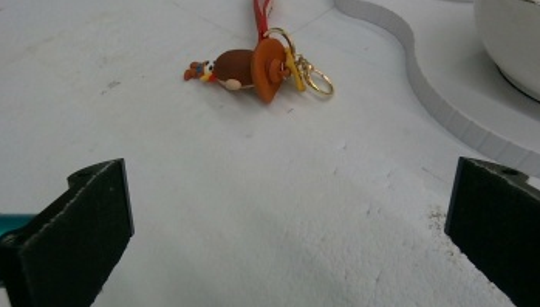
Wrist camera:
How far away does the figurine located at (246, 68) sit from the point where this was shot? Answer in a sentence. Looking through the camera, the figurine located at (246, 68) is about 20.3 cm away.
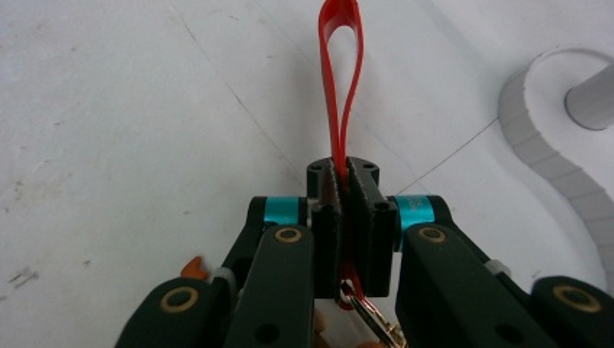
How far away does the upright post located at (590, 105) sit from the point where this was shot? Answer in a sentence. Looking through the camera, the upright post located at (590, 105) is about 11.8 cm away.
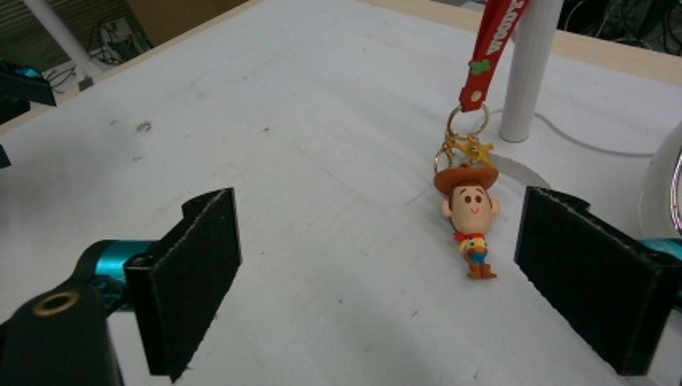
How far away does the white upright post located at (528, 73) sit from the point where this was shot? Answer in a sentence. Looking through the camera, the white upright post located at (528, 73) is about 21.3 cm away.
